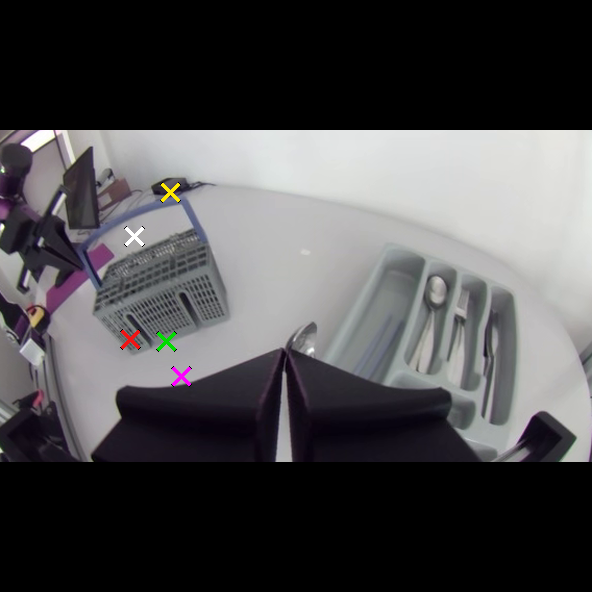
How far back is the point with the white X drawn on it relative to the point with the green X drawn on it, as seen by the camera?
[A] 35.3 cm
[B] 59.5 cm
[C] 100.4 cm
A
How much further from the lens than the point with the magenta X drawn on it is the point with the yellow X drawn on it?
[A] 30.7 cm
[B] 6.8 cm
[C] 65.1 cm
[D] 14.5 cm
C
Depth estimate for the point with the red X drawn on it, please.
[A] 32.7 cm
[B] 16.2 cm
A
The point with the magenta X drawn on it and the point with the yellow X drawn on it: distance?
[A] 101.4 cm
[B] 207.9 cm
A
